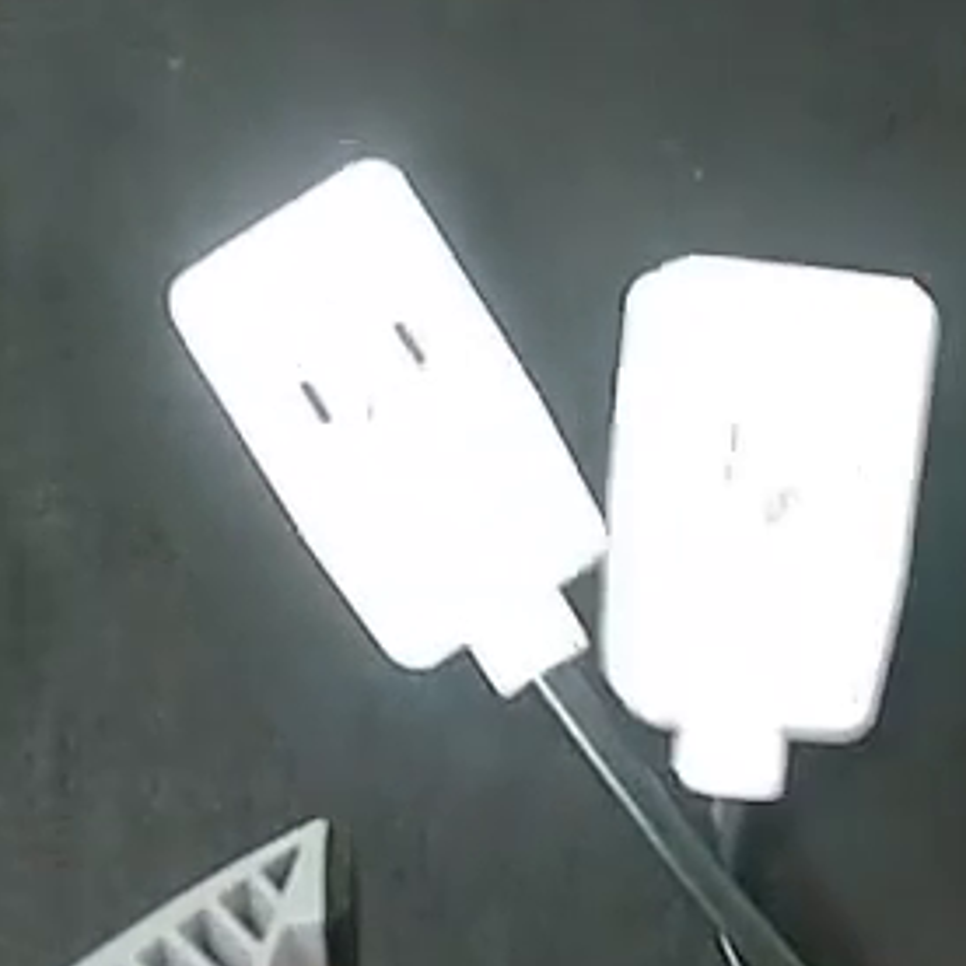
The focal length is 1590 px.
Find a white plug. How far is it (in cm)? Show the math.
Position in the image: (771, 393)
Endpoints: (729, 795), (787, 267)
Span in the image = √((787 - 729)² + (795 - 267)²) = 531 px
Real span ≈ 5.5 cm
Depth = focal length × real span / span in the image = 1590 × 5.5 / 531 = 16.5 cm
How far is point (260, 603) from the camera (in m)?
0.186
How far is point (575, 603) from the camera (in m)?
0.180
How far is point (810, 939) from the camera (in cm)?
18.6
